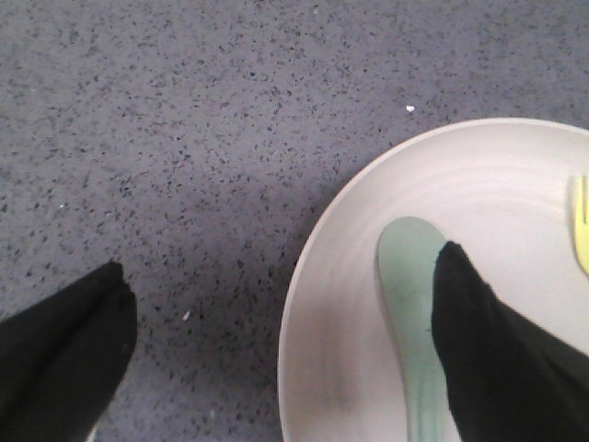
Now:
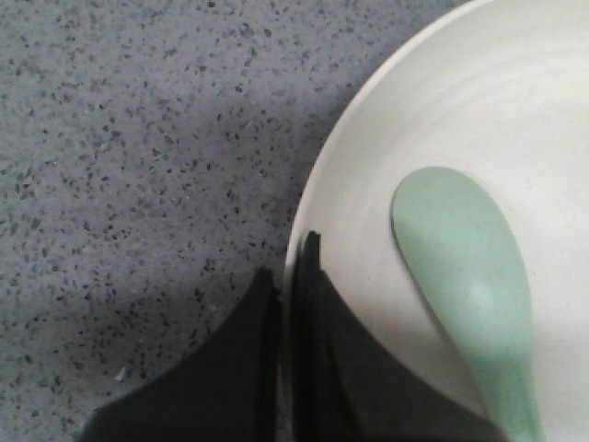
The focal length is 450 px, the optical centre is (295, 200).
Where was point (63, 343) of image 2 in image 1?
[149, 291]
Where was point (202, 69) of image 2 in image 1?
[245, 115]
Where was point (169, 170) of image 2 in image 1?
[222, 180]
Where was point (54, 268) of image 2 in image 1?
[144, 242]
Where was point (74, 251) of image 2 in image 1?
[158, 231]
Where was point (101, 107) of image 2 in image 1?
[178, 138]
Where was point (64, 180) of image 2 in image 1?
[152, 185]
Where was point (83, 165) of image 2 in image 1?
[165, 175]
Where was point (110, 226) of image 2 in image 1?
[182, 216]
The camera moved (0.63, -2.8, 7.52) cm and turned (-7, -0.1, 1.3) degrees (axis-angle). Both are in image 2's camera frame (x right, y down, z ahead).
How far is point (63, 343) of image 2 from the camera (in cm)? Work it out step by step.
Match in image 1: (149, 291)
Lens distortion: small
Corrected for the turn = (149, 291) rotated by (7, 0.1, -1.3) degrees = (154, 238)
Disparity in y = 238 - 343 = -105 px
Pixels from centre = 238 - 200 = 38 px
Depth = (focal length × move down - pixels from centre × move ahead) / disparity = (450 × (-2.8) - 38 × 7.52) / (-105) = (-1260 - 285.76) / (-105) = -1545.76 / (-105) = 14.7 cm
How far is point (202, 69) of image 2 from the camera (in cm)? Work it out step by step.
Match in image 1: (245, 115)
Lens distortion: small
Corrected for the turn = (245, 115) rotated by (7, 0.1, -1.3) degrees = (242, 58)
Disparity in x = 242 - 202 = 40 px
Pixels from centre = 242 - 295 = -53 px
Depth = (focal length × move right - pixels from centre × move ahead) / disparity = (450 × 0.63 - (-53) × 7.52) / 40 = (283.5 - (-398.56)) / 40 = 682.06 / 40 = 17.1 cm
